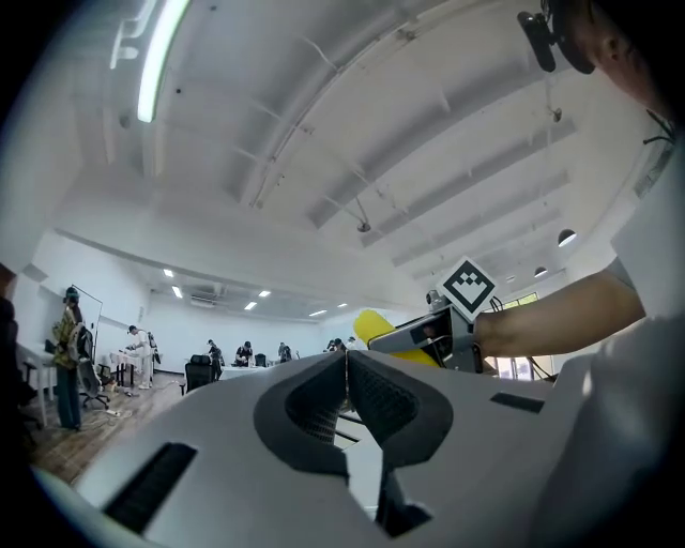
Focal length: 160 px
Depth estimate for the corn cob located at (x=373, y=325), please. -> 24 cm
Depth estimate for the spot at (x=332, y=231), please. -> 323 cm
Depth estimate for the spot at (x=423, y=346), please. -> 19 cm
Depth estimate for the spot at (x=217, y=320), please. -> 465 cm
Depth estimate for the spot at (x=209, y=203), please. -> 174 cm
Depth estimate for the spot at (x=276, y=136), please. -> 136 cm
